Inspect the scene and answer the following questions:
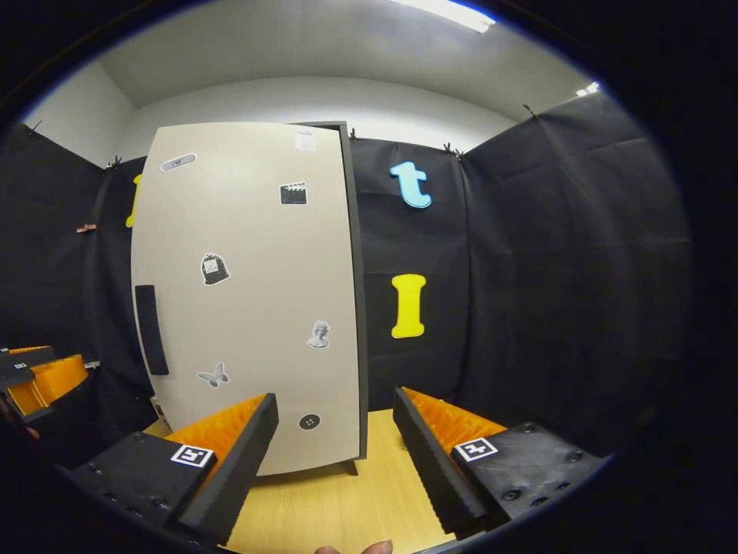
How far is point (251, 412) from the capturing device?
0.348ft

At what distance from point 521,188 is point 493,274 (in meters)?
0.40

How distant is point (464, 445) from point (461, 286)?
1021mm

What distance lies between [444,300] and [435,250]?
23.7 cm

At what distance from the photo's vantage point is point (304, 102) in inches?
40.57

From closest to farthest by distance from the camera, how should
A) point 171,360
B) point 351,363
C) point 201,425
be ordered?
point 201,425 < point 171,360 < point 351,363

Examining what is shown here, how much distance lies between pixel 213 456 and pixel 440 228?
1070mm

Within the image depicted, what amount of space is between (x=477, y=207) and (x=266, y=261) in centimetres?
97.6

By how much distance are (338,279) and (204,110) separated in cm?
130.5

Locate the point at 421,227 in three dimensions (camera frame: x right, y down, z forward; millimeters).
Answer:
(223, -231, 991)

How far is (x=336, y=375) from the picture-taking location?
35.6 cm

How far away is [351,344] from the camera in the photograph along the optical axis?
0.37 meters

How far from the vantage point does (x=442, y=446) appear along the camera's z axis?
0.08 metres

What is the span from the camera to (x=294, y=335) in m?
0.32

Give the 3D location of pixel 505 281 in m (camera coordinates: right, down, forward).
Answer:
(0.530, 0.015, 0.851)

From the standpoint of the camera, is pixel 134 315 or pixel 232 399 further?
pixel 134 315

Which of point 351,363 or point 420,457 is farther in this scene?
point 351,363

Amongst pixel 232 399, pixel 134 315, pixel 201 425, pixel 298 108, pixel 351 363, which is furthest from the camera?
pixel 298 108

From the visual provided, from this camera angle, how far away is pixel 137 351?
56.5cm

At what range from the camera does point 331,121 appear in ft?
1.29

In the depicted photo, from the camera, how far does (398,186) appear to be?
0.97m

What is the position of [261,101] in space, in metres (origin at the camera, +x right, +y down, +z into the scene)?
(-0.524, -1.113, 0.930)
